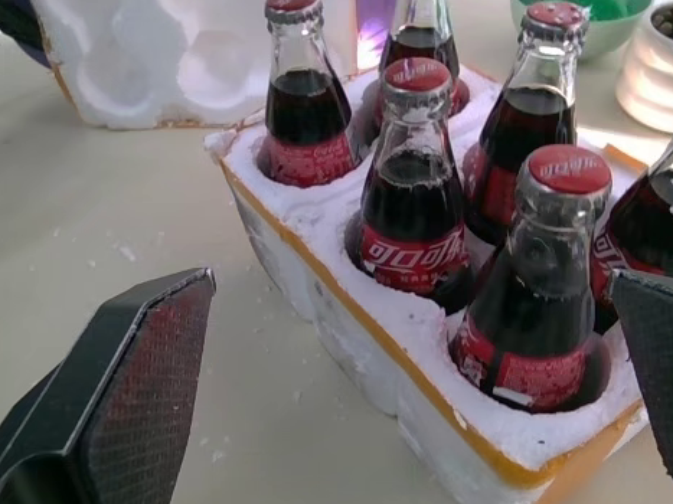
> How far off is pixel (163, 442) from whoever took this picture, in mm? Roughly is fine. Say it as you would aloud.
seventy-six millimetres
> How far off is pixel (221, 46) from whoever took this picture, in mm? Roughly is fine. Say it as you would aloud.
four hundred sixty-five millimetres
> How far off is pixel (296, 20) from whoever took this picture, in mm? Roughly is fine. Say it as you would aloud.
two hundred sixty-eight millimetres
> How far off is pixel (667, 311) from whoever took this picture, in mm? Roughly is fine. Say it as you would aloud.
eighty-five millimetres
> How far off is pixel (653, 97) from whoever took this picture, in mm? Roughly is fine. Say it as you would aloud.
four hundred sixty-four millimetres
